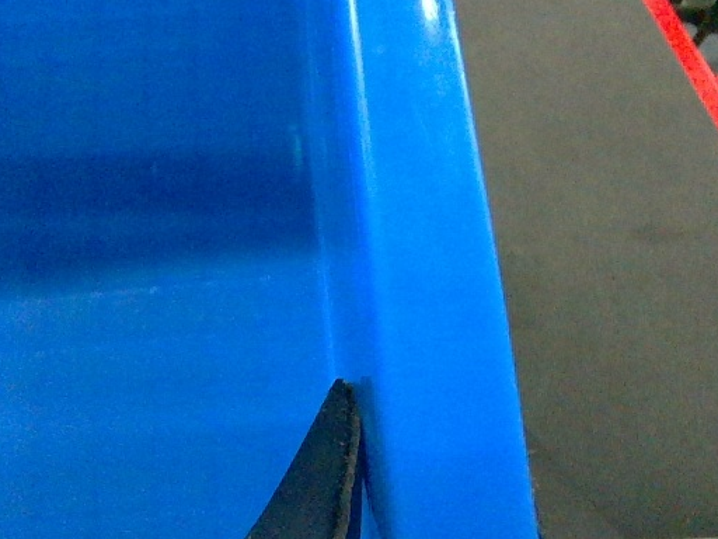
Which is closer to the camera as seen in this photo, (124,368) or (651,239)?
(124,368)

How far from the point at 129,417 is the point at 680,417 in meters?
0.32

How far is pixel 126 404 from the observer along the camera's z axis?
207 millimetres

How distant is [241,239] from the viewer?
8.88 inches

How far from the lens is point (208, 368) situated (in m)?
0.21

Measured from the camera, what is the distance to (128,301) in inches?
8.59

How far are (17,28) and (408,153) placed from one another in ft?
0.81

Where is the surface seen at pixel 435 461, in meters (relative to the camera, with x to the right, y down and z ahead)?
(0.009, 0.022, 0.065)

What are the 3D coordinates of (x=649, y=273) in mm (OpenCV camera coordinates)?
(214, 2, 408)

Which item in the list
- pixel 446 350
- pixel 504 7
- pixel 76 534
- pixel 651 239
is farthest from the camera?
pixel 504 7

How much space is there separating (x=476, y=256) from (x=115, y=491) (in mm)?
185

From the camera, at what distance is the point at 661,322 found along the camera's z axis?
15.16 inches

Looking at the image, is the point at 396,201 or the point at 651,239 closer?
the point at 396,201

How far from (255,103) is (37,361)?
134mm

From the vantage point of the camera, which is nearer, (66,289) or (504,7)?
(66,289)

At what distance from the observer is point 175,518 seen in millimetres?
196

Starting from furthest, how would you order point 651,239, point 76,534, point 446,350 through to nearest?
point 651,239 → point 76,534 → point 446,350

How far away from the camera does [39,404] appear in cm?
20.7

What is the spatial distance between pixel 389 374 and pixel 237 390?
15.3cm

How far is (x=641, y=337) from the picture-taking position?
0.38 metres

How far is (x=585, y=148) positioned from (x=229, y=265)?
1.220 ft

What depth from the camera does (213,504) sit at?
0.647 ft

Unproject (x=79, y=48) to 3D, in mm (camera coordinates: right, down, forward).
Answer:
(-121, -96, 243)
